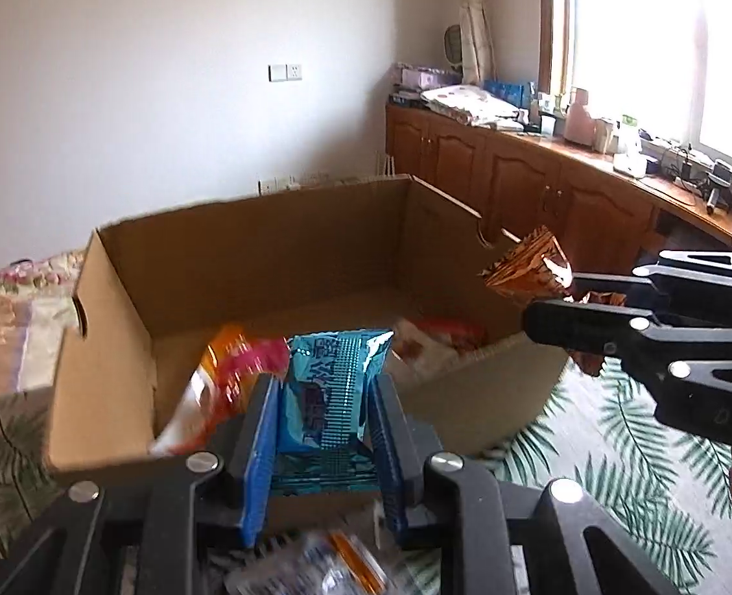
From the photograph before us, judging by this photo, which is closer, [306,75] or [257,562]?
[257,562]

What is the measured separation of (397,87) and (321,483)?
7.397ft

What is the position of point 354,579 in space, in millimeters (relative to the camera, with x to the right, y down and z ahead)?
(-2, 158, 183)

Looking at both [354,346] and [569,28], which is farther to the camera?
[569,28]

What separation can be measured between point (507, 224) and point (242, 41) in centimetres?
146.3

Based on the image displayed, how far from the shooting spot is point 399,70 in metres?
1.955

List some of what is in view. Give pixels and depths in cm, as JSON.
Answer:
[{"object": "blue snack packet", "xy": [330, 385], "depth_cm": 12.0}]

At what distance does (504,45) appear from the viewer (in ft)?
5.410

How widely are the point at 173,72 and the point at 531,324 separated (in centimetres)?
188.4

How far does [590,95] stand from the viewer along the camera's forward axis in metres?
1.301

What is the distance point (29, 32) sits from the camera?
36.97 inches

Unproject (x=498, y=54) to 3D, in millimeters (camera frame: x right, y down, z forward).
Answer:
(716, -1239, 1706)

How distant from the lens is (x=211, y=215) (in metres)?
0.315

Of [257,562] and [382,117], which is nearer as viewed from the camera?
[257,562]

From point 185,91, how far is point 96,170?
563 millimetres

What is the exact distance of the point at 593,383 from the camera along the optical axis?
32.9 cm

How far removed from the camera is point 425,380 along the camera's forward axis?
0.166 meters

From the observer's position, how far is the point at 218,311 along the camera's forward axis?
364 millimetres
